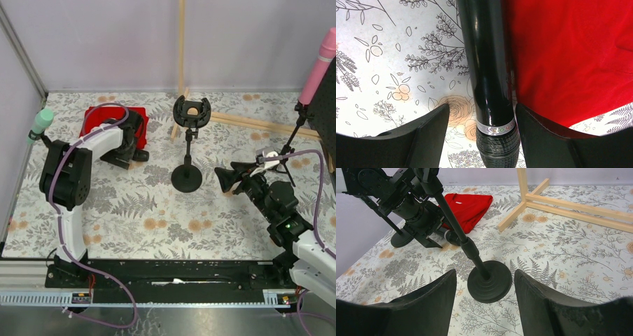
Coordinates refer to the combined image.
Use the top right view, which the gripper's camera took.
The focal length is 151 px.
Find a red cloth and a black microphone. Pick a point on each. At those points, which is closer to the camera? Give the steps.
Red cloth: pixel (574, 52), depth ~ 13.0 cm
Black microphone: pixel (489, 69), depth ~ 10.5 cm
Depths: 10.5 < 13.0
Answer: black microphone
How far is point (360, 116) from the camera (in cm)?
13.4
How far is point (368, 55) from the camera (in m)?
0.12
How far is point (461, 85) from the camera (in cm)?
14.5
